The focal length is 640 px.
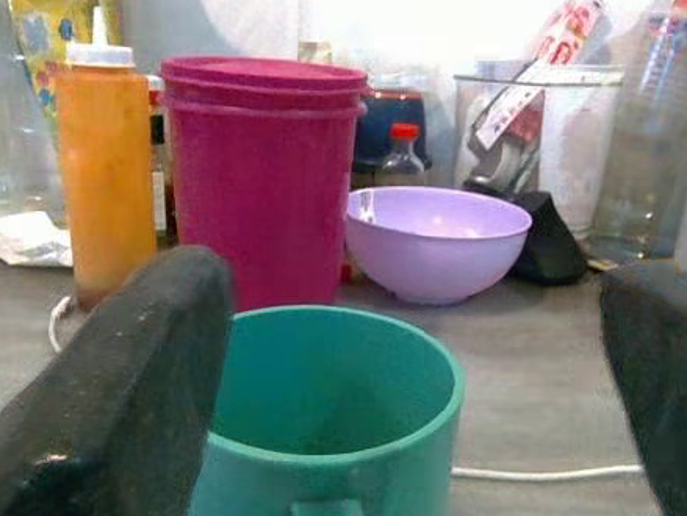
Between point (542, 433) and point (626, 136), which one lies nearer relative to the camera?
point (542, 433)

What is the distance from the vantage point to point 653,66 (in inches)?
20.06

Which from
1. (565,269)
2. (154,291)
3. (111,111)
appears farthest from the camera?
(565,269)

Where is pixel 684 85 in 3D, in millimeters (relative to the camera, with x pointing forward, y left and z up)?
(504, -279, 142)

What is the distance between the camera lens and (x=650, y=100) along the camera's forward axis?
0.52 m

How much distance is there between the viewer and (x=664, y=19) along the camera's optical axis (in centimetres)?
51.5

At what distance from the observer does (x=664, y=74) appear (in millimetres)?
506

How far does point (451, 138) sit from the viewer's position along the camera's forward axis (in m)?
0.57

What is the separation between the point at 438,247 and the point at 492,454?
150 mm

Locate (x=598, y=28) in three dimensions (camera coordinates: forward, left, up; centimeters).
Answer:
(54.6, -22.5, 20.2)

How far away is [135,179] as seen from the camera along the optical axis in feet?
1.30

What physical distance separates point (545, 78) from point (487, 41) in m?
0.09

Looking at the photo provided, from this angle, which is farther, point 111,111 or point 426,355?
point 111,111

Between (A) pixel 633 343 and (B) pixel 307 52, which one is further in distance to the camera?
(B) pixel 307 52

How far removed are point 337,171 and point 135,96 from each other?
0.14 metres

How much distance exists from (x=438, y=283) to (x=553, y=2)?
317 millimetres

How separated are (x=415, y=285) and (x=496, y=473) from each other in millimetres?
173

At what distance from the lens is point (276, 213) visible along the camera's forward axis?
324mm

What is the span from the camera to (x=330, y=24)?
1.993 feet

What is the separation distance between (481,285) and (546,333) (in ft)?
0.18

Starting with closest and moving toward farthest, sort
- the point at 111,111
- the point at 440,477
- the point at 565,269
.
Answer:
the point at 440,477 < the point at 111,111 < the point at 565,269

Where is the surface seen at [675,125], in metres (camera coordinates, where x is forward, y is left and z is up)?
(0.519, -0.279, 0.111)

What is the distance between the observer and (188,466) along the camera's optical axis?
8.0cm
